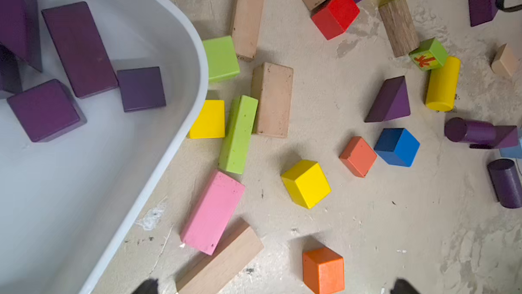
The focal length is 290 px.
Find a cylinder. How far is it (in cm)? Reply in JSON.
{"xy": [442, 86], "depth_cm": 34.4}
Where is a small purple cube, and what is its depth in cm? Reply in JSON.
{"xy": [46, 110], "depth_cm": 18.3}
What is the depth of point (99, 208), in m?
0.22
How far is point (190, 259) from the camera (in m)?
0.25
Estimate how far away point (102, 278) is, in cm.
22.2
